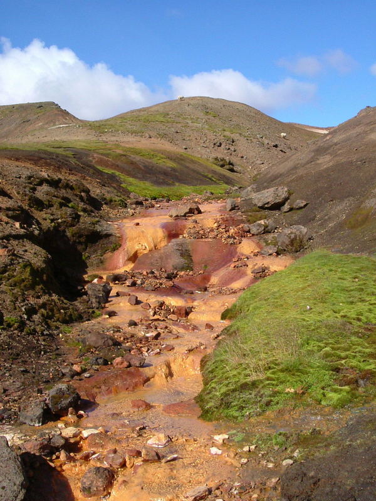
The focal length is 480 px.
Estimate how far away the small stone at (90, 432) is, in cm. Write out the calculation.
Edge pixels: (80, 436), (101, 428)
True size ≈ 38.4 cm
Size in pixels = √((101 - 80)² + (436 - 428)²) = 22 px
Depth = focal length · true size / size in pixels = 480 · 38.4 / 22 = 837.8 cm
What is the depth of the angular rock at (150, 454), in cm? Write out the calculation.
Edge pixels: (141, 457), (160, 457)
True size ≈ 29.3 cm
Size in pixels = 160 - 141 = 19 px
Depth = focal length · true size / size in pixels = 480 · 29.3 / 19 = 740.2 cm
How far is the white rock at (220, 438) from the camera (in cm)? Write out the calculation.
Edge pixels: (213, 440), (229, 437)
True size ≈ 26.8 cm
Size in pixels = √((229 - 213)² + (440 - 437)²) = 16 px
Depth = focal length · true size / size in pixels = 480 · 26.8 / 16 = 804.0 cm
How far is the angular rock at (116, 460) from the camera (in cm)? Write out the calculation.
Edge pixels: (103, 460), (125, 460)
True size ≈ 34.1 cm
Size in pixels = 125 - 103 = 22 px
Depth = focal length · true size / size in pixels = 480 · 34.1 / 22 = 744.0 cm
